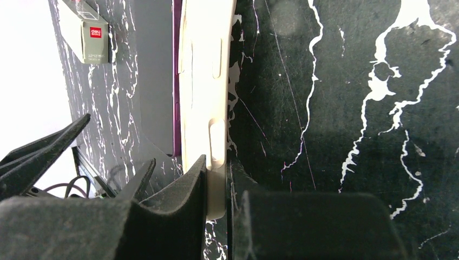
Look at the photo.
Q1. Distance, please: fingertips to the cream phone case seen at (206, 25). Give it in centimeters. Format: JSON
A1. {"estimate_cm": 8}

